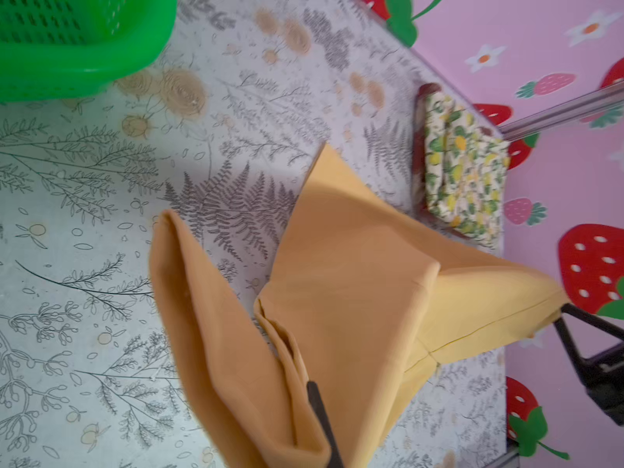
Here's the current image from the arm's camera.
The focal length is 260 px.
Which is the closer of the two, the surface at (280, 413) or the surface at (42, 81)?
the surface at (280, 413)
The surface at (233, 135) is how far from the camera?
279 mm
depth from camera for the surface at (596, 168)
603 mm
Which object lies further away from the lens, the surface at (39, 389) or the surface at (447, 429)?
the surface at (447, 429)
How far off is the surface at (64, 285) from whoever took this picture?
189 mm
